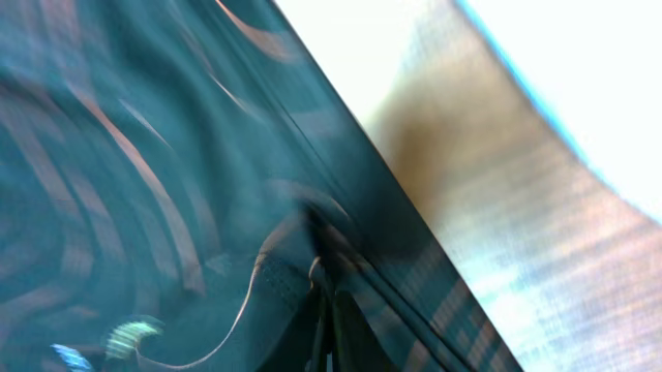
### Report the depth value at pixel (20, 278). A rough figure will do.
0.14 m

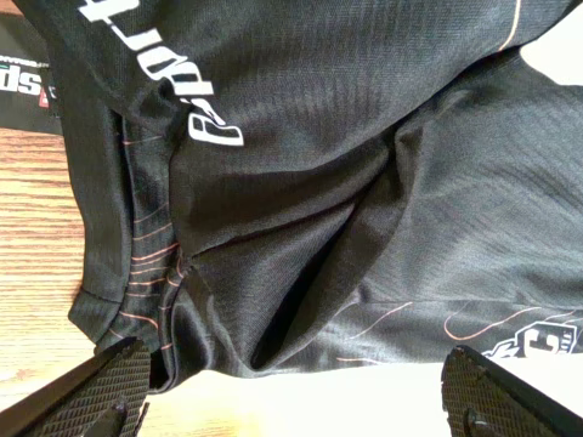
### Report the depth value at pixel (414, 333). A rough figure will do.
0.18 m

